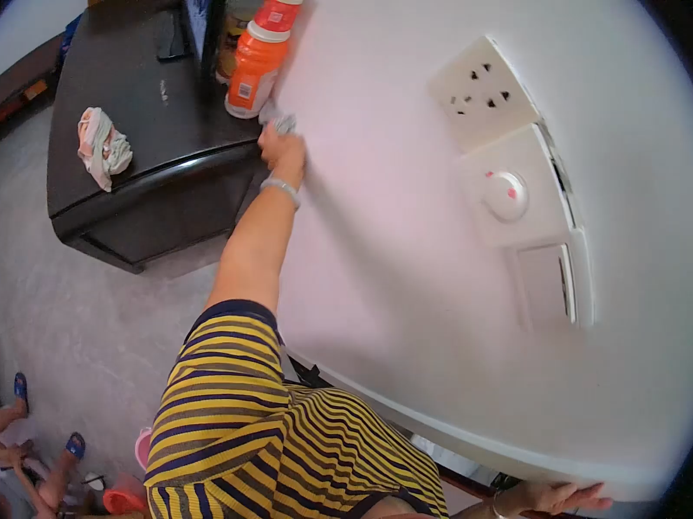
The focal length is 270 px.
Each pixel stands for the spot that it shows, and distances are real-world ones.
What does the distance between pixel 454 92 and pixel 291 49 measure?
0.33m

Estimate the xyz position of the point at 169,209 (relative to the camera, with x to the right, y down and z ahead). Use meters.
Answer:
(-0.445, -0.129, 0.563)

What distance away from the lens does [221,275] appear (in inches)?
10.67

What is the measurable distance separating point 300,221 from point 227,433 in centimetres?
47.7

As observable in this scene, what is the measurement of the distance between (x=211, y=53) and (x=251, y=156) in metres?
0.27

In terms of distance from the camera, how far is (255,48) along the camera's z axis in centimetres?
31.2

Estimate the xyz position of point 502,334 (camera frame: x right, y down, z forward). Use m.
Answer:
(0.169, 0.079, 0.245)

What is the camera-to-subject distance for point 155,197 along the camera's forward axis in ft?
1.61

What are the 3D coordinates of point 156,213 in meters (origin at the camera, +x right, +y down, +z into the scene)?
(-0.478, -0.120, 0.544)

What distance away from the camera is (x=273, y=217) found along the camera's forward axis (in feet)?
1.09

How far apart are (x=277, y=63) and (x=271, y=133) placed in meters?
0.14

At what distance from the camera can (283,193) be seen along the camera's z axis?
14.72 inches

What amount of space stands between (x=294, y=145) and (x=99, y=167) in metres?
0.36

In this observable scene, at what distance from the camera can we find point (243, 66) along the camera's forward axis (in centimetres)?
34.2

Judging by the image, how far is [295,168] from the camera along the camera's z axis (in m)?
0.43

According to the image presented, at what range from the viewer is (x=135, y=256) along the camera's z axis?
0.63m

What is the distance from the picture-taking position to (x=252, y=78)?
0.37 metres
